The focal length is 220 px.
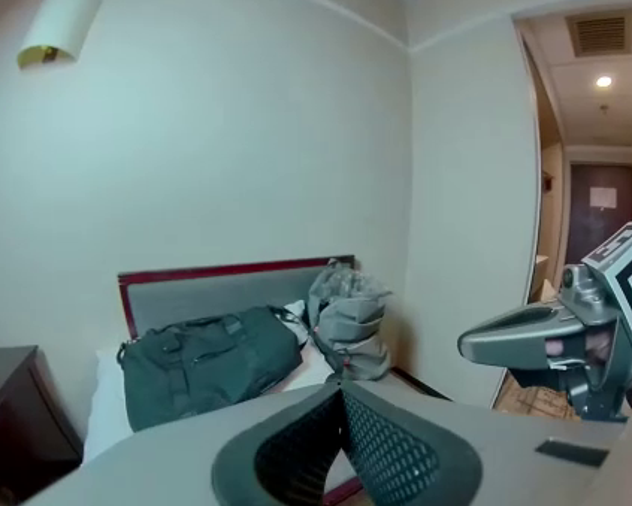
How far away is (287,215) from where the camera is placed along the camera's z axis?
2.778 ft

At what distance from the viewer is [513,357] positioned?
0.128 m

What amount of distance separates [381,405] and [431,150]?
132.4 cm

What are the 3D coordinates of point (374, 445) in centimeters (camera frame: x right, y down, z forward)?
(2.2, 7.7, 7.0)

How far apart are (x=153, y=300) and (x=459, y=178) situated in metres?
1.351

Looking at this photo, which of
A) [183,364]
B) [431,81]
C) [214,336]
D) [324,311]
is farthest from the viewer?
[431,81]

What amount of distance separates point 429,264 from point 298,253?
28.99 inches

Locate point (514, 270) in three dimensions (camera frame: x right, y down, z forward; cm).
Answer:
(84.5, 6.2, 76.2)

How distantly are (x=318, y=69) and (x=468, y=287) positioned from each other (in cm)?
120.5

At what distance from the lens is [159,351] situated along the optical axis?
50.6 cm

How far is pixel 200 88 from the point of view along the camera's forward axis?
2.090 ft

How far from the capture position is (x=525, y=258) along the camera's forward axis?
28.55 inches

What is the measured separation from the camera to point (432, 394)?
1092 millimetres

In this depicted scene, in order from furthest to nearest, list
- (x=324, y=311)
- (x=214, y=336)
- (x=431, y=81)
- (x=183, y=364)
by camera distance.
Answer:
(x=431, y=81), (x=324, y=311), (x=214, y=336), (x=183, y=364)

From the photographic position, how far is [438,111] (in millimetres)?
1015

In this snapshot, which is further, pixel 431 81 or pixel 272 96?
pixel 431 81

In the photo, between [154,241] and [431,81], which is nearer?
[154,241]

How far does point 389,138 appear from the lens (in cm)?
107.0

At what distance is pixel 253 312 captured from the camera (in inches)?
27.45

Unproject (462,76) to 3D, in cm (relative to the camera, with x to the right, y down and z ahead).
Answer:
(71.6, -91.5, 86.4)

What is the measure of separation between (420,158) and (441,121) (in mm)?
230

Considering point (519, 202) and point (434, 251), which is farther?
point (434, 251)

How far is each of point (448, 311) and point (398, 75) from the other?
4.375 feet
